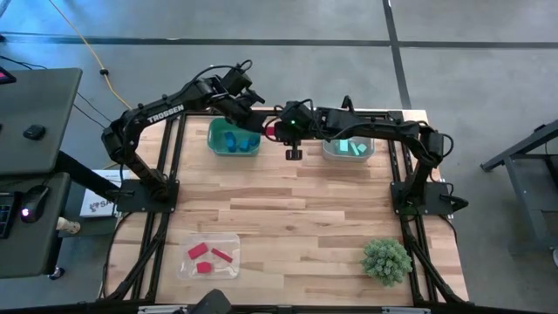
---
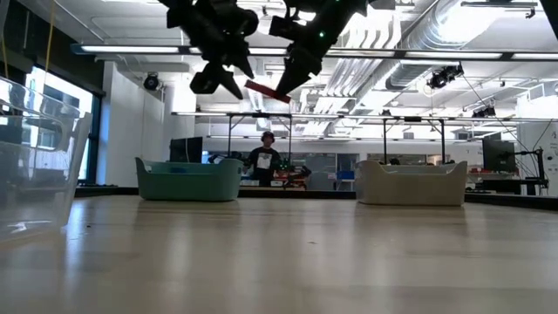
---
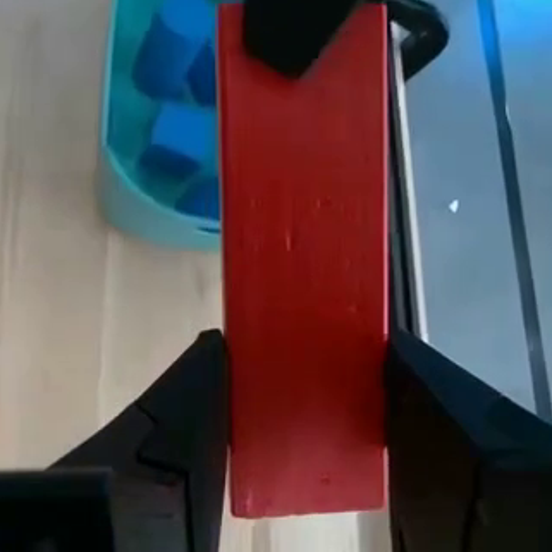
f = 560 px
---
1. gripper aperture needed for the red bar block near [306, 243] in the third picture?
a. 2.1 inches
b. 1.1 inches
b
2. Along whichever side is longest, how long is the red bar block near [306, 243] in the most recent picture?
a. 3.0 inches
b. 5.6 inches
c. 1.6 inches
a
